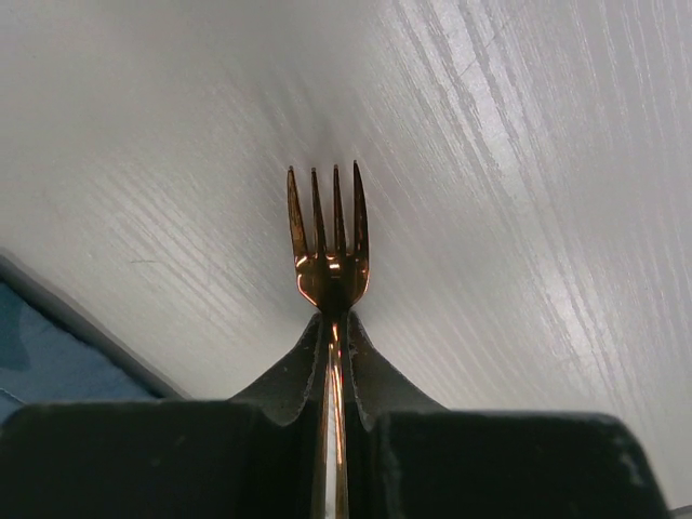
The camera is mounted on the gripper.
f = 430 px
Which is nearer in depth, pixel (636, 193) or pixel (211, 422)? pixel (211, 422)
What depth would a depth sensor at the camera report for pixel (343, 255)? around 13.1 centimetres
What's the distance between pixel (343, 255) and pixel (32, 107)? around 9.2 centimetres
